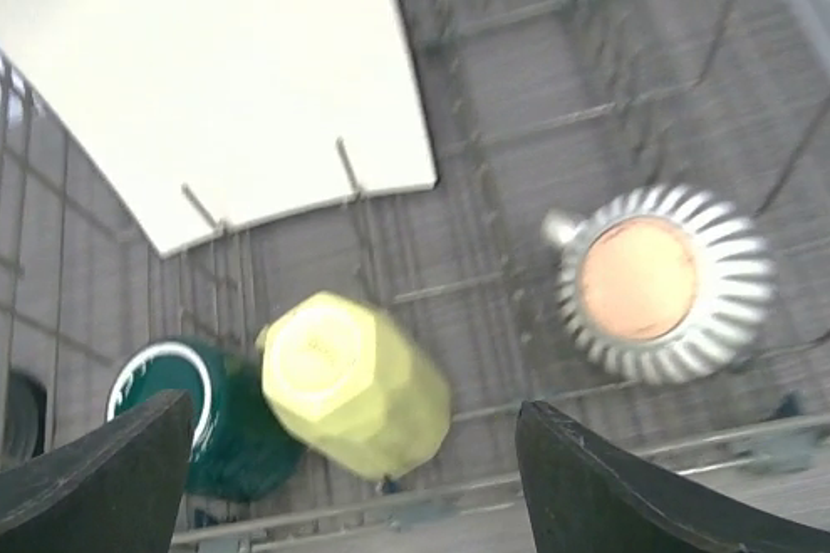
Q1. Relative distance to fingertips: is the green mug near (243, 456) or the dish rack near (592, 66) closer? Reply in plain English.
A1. The green mug is the nearer one.

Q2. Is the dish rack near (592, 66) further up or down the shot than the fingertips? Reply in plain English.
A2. In the shot, the dish rack near (592, 66) appears further up.

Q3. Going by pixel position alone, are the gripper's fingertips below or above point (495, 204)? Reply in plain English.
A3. The gripper's fingertips appear below point (495, 204) in the image.

